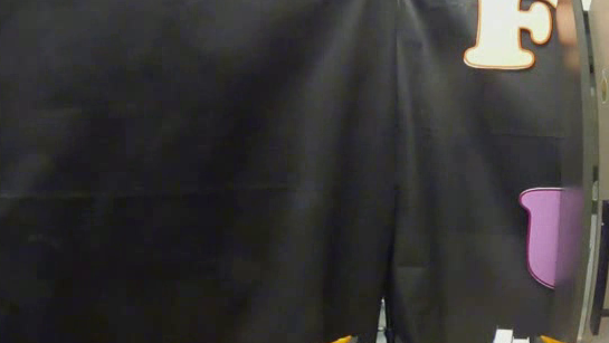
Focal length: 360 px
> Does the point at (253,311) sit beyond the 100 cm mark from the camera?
No.
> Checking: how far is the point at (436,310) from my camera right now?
81.1 cm.
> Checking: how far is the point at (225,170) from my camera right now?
45.5 cm.
